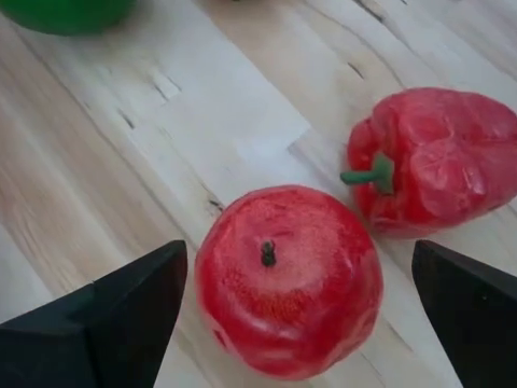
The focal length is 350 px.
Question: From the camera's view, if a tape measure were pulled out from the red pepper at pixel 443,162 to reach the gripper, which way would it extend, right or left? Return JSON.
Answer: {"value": "left"}

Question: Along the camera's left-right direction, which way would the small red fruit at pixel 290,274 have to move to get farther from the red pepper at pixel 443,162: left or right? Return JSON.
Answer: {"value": "left"}

